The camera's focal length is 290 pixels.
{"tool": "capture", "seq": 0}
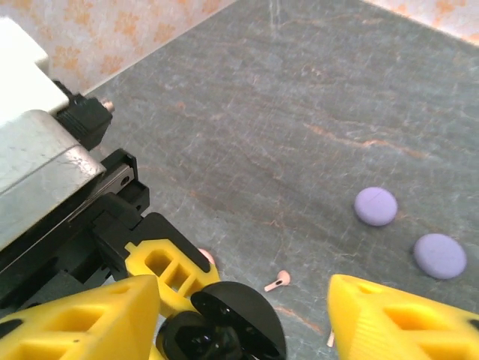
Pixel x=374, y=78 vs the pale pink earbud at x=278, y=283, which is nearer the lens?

The pale pink earbud at x=278, y=283

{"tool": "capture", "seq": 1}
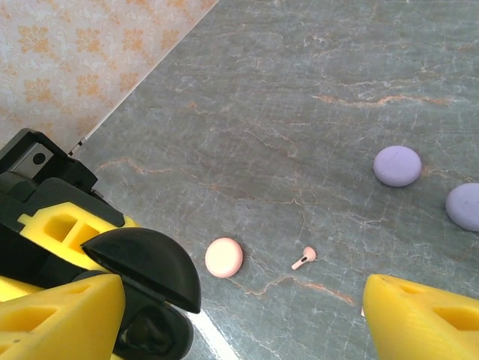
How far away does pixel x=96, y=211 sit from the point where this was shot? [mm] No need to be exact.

Approximately 120 millimetres

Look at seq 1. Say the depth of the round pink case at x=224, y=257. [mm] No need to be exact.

Approximately 363 millimetres

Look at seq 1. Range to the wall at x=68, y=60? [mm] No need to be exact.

Approximately 588 millimetres

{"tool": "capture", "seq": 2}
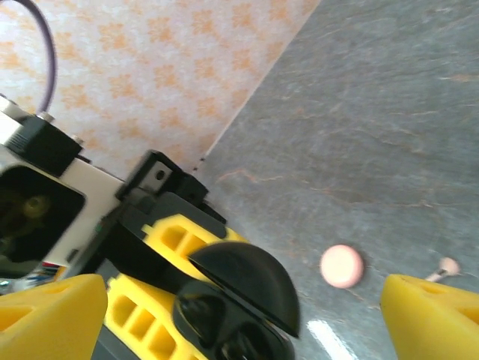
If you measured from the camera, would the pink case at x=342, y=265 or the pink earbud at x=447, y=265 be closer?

The pink earbud

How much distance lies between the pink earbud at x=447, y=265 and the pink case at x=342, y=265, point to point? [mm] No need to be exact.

Approximately 102 millimetres

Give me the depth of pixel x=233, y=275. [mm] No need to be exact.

Approximately 92 millimetres

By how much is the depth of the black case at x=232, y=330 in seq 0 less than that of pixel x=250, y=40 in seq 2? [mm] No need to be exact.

573 millimetres

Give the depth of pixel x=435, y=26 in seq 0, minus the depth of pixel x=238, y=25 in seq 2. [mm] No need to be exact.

-133 millimetres

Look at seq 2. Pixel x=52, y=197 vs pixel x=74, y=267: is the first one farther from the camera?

No

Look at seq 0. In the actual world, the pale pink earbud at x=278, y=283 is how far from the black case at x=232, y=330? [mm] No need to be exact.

Approximately 230 millimetres

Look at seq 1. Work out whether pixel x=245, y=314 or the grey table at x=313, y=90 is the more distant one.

The grey table at x=313, y=90

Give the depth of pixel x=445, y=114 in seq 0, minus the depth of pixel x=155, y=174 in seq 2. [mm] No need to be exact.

264 millimetres

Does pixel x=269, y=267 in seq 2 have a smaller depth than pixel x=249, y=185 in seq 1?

Yes

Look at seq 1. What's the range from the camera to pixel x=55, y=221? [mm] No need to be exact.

Approximately 118 millimetres

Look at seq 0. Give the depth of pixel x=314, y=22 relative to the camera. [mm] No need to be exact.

Approximately 578 millimetres

